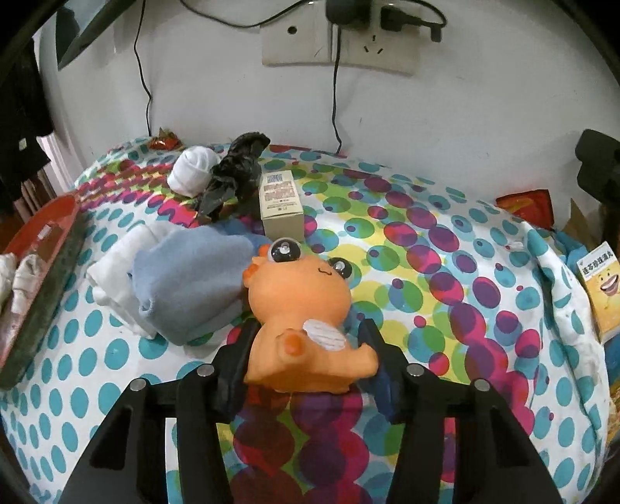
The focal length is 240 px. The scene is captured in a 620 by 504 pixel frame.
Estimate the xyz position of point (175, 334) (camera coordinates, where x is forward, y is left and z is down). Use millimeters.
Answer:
(105, 69, 37)

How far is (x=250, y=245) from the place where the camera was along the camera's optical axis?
140 millimetres

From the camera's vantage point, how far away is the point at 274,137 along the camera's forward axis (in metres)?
0.28

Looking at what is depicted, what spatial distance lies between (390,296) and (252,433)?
11.3cm

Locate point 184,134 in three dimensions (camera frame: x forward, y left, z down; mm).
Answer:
(325, 215, -221)

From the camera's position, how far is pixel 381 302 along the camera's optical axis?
0.14 m

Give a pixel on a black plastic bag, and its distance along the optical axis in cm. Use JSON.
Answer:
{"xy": [233, 175], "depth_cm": 15.5}

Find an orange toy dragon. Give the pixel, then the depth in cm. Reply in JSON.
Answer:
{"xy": [298, 295], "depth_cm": 9.8}

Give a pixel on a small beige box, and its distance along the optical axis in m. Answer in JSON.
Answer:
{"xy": [281, 206], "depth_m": 0.157}

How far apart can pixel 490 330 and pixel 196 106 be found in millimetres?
436

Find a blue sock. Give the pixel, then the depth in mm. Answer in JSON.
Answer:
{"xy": [186, 279], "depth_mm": 101}

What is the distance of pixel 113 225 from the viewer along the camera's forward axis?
201mm

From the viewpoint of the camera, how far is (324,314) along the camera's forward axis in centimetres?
9.9

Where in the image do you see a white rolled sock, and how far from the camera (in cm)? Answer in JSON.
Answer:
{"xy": [194, 169], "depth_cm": 19.5}

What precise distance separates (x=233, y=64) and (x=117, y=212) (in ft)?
0.77

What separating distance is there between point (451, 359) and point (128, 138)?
66.5 centimetres

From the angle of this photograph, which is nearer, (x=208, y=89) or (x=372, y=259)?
(x=372, y=259)

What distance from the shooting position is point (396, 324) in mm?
131

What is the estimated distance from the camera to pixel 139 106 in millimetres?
298

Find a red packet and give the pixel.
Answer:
(527, 206)

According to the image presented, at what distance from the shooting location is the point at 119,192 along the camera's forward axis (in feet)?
0.81

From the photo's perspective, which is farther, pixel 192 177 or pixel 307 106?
pixel 307 106

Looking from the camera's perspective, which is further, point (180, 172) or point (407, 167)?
point (407, 167)
